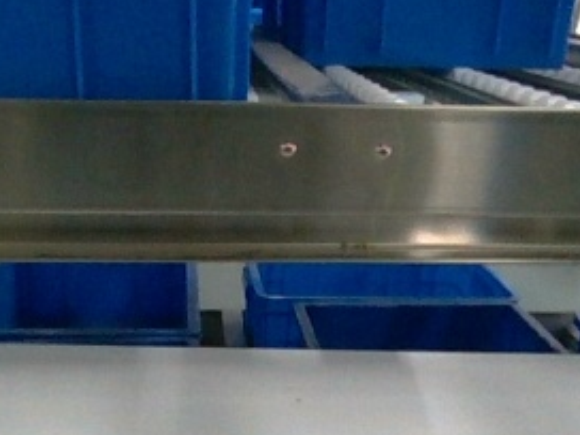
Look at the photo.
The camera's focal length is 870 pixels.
Find the depth of point (259, 135). A rough figure will do. Answer: approximately 21 in
distance from camera to point (500, 39)? A rough figure will do. Answer: approximately 41 in
what is distance of point (391, 414) to the camera
A rough figure will do. Answer: approximately 22 in
Depth of point (237, 190) from the viewer? A rough figure will do. Answer: approximately 21 in
What's the z-distance of point (235, 30) from the camera? A rough figure will do. Answer: approximately 21 in
i need the depth for point (205, 105)
A rough figure will do. Answer: approximately 20 in
depth from camera for point (135, 203)
A rough figure will do. Answer: approximately 21 in
